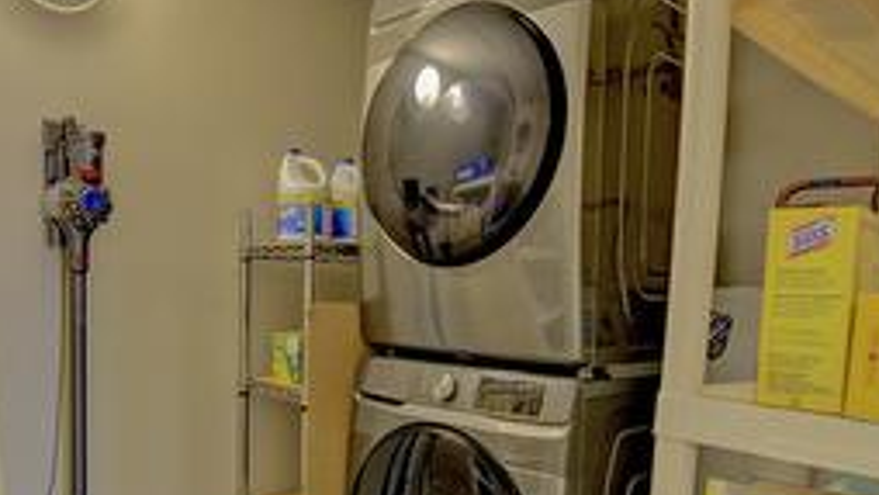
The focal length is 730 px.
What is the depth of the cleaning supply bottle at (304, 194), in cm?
207.2
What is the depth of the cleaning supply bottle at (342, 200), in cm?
214.1
